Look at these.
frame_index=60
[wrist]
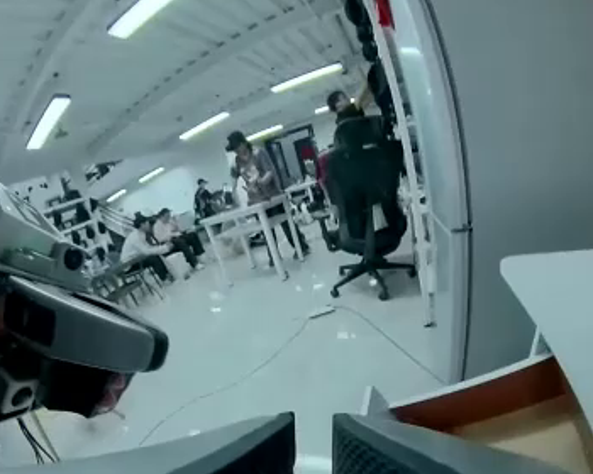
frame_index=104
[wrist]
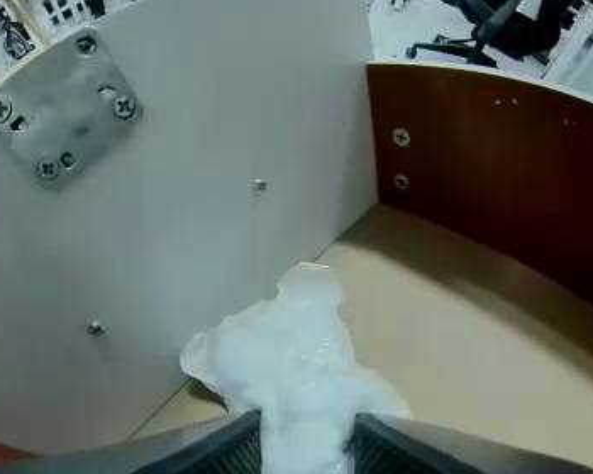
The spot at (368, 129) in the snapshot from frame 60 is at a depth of 1.4 m.
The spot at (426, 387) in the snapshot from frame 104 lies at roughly 0.1 m from the camera.
